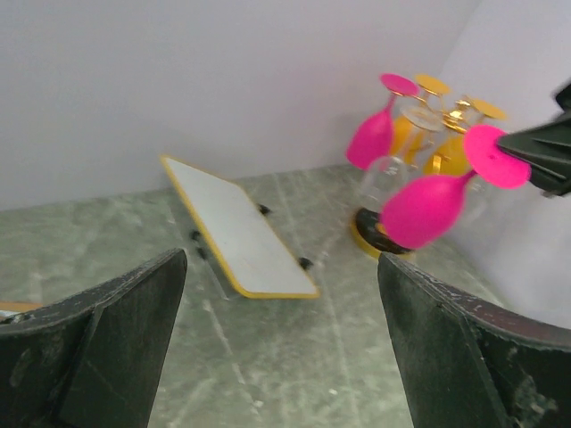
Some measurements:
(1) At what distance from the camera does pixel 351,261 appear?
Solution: 0.705 m or so.
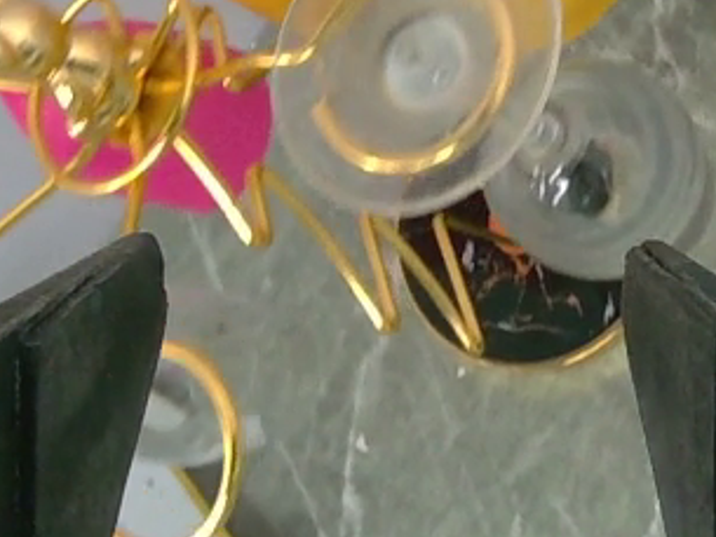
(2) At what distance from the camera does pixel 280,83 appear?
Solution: 0.209 m or so.
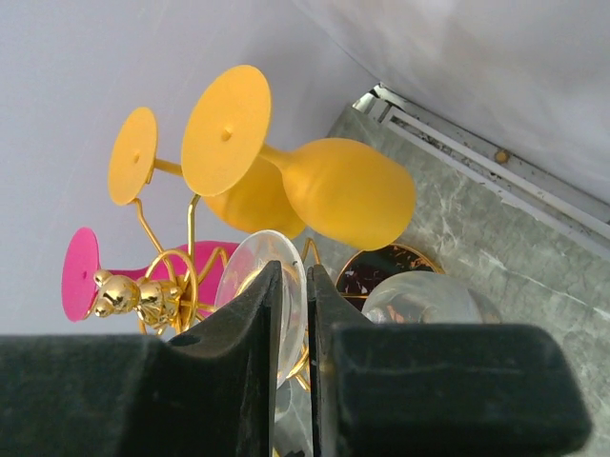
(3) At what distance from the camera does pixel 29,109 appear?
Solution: 0.334 m or so.
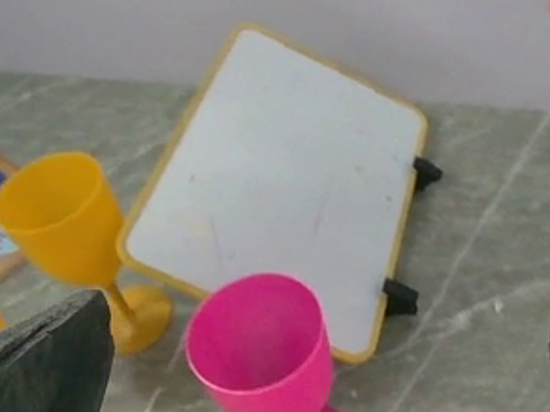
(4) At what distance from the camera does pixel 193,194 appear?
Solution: 0.595 m or so.
